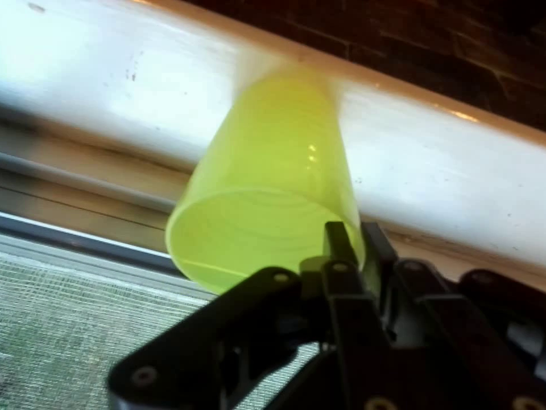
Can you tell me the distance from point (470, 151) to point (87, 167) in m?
0.212

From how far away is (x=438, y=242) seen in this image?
27.5 centimetres

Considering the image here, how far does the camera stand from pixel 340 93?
0.667 feet

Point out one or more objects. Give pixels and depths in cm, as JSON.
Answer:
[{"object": "sill", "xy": [446, 151], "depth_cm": 22.2}, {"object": "cup", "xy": [288, 136], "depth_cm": 16.5}]

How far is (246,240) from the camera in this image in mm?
200

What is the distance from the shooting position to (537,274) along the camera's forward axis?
29.0 centimetres

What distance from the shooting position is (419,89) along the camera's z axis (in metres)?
0.208

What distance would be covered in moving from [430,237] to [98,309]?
215 millimetres

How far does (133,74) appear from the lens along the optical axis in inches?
8.19

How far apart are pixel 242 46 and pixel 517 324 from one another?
0.155 m

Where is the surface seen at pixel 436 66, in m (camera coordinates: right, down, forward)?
(0.115, -0.097, 0.295)

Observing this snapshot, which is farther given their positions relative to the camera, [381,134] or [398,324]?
[381,134]

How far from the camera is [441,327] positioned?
93mm

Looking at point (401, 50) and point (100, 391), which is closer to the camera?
point (100, 391)

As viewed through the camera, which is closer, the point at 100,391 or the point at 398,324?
the point at 100,391

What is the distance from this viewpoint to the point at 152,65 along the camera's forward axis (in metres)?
0.203

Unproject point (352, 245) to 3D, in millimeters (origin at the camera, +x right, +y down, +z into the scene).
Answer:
(29, 15, 154)

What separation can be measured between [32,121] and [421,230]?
24.1 centimetres
